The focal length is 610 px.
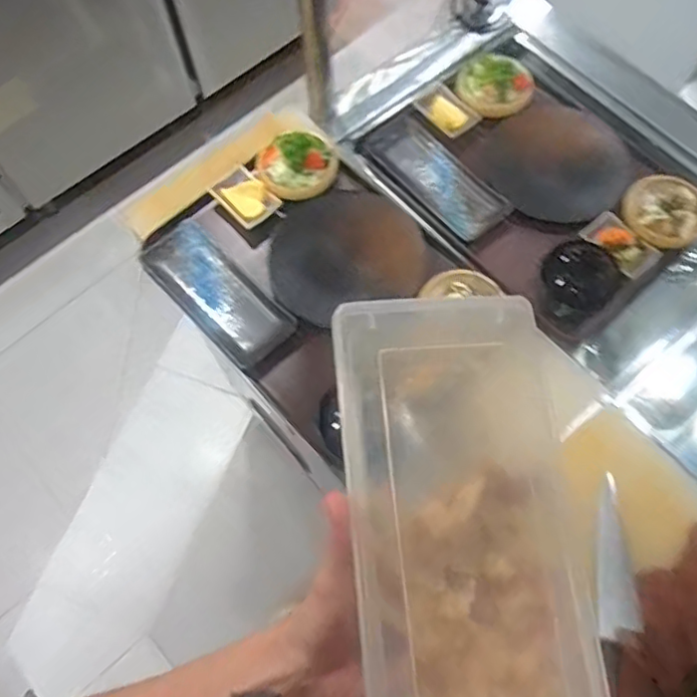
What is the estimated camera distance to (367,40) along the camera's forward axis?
1.996 metres

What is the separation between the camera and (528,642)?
33.5 centimetres

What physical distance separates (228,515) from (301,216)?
0.947 m

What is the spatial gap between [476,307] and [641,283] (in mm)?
521

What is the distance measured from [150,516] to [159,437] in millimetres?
197

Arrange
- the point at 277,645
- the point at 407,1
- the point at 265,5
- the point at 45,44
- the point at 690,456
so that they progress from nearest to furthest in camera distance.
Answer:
1. the point at 277,645
2. the point at 690,456
3. the point at 45,44
4. the point at 265,5
5. the point at 407,1

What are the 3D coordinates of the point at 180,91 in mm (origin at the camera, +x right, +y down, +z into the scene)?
(-473, -725, 1707)

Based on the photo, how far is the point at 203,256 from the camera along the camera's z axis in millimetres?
769

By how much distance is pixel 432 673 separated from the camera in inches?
12.74

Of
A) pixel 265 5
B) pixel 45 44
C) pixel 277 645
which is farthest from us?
pixel 265 5

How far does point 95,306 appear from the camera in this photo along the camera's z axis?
1662 millimetres

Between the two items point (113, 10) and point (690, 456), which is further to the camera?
point (113, 10)

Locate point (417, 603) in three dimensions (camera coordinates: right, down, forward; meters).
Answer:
(0.038, 0.141, 0.336)

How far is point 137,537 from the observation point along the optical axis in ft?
4.956

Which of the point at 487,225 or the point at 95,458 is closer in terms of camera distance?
the point at 487,225

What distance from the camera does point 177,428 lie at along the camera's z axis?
155.7cm

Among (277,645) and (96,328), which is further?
(96,328)

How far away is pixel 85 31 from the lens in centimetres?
145.5

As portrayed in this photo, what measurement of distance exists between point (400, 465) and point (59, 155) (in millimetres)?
1552

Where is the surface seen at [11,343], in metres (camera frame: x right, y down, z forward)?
(-0.914, -0.015, 1.643)

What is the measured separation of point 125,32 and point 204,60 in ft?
0.750

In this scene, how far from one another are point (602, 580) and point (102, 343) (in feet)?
4.634

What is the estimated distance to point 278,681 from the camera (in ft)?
1.200
